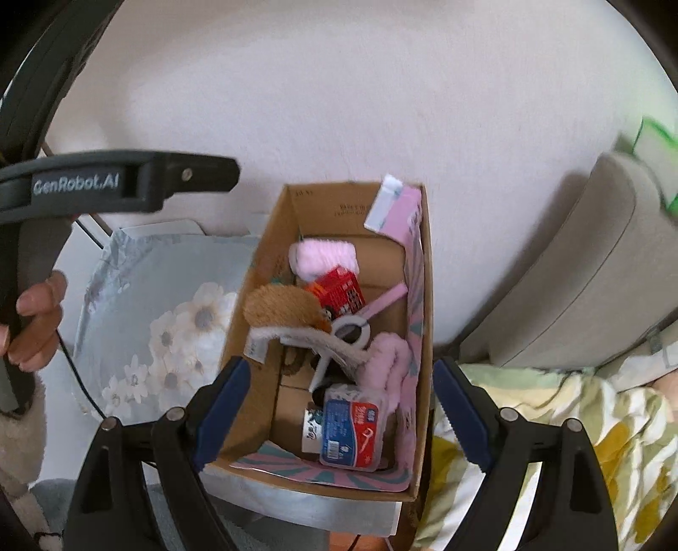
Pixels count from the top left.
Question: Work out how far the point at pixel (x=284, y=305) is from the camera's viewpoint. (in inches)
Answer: 8.9 inches.

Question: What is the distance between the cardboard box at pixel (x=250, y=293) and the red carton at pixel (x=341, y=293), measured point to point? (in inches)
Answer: 3.9 inches.

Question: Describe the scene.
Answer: An open box holding pink yarn-like bundles, a fuzzy brown item, a small red packet and a clear container with a blue and red label sits against a pale wall. A floral cloth lies to its left, with a grey cushioned object and patterned fabric to its right. Black gripper parts frame the view, and a hand is visible at the left edge.

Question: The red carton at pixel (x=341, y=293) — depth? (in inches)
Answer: 11.3 inches.

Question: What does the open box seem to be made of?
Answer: It seems to be made of brown cardboard.

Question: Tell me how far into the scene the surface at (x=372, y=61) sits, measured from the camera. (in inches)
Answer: 7.5 inches.

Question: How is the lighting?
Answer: Soft and fairly even

